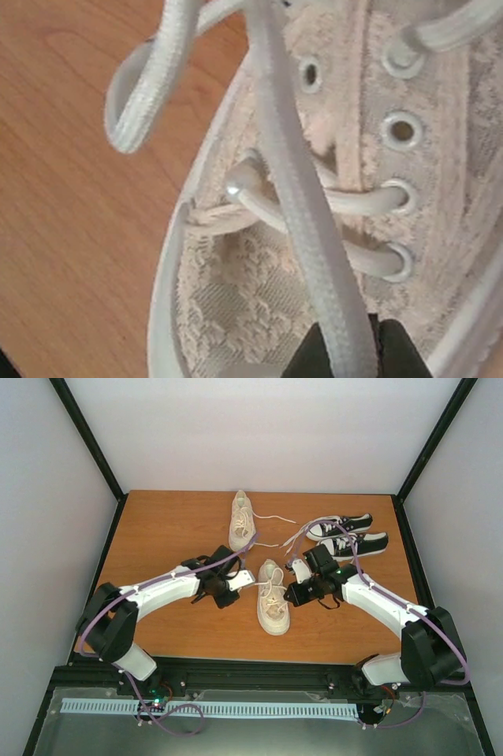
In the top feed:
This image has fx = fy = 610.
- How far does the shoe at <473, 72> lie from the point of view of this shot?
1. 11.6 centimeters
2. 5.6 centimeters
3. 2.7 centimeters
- 1. 11.6 centimeters
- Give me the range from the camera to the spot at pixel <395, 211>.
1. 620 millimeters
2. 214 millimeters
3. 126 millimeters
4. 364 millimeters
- 3. 126 millimeters
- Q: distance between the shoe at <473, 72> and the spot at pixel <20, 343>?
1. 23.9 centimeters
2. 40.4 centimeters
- 1. 23.9 centimeters
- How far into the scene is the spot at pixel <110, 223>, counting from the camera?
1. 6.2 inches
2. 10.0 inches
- 2. 10.0 inches
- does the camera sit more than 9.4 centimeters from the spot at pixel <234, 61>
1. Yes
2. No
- 1. Yes
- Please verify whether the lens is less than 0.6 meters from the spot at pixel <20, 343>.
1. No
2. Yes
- 2. Yes
